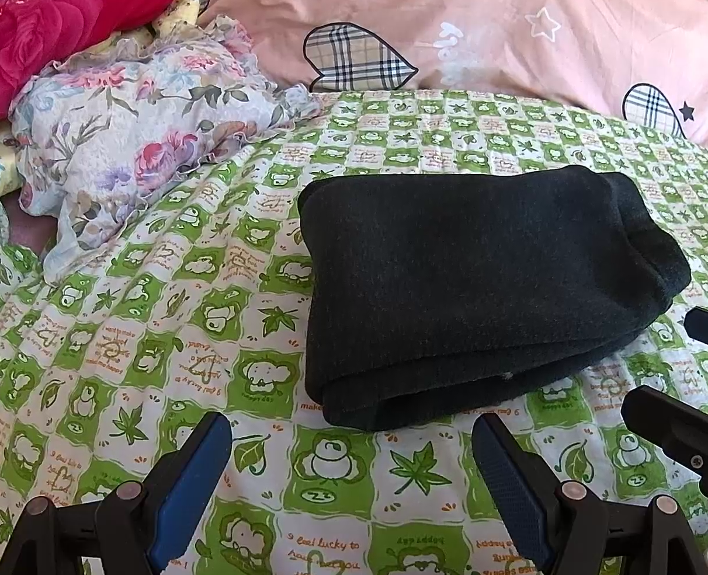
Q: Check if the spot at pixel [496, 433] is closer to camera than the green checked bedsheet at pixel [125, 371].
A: Yes
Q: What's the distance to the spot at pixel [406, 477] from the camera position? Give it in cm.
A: ~14.1 cm
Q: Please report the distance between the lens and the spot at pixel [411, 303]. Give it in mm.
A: ~149 mm
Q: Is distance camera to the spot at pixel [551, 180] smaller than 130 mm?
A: No
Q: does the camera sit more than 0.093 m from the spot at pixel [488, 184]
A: Yes
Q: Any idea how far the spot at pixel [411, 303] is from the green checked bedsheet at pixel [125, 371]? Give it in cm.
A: ~17.6 cm
